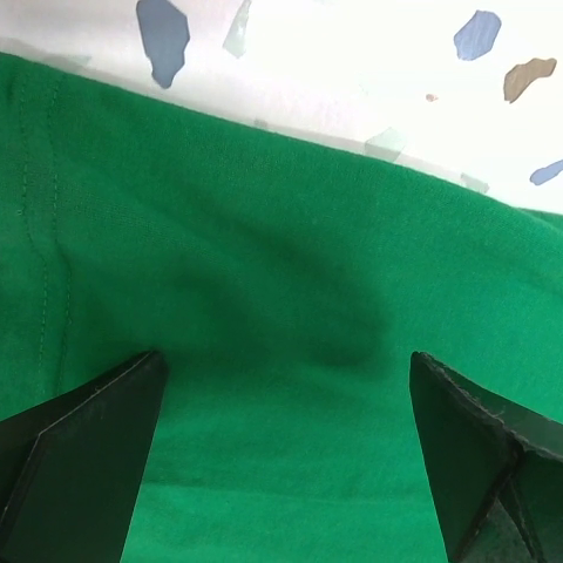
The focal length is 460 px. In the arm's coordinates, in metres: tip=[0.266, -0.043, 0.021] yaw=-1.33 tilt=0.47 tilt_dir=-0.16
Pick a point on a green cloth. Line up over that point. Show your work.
Green cloth: pixel (287, 269)
Where the gripper would land: (280, 344)
Offset right in the image ≈ 0.004 m
Offset up in the image ≈ 0.028 m
Image right, in the arm's axes = (cos(yaw), sin(yaw)) = (cos(-1.33), sin(-1.33)) = (0.238, -0.971)
Image up, in the arm's axes = (-sin(yaw), cos(yaw)) = (0.971, 0.238)
Move = offset right × image right + offset up × image up = 0.004 × (0.238, -0.971) + 0.028 × (0.971, 0.238) = (0.028, 0.003) m
Goal = tip + move = (0.266, -0.043) + (0.028, 0.003) = (0.294, -0.040) m
Length of the move = √(0.028² + 0.003²) = 0.028 m
Lined up before the move (within 0.02 m)? 0.028 ≥ 0.02, so no
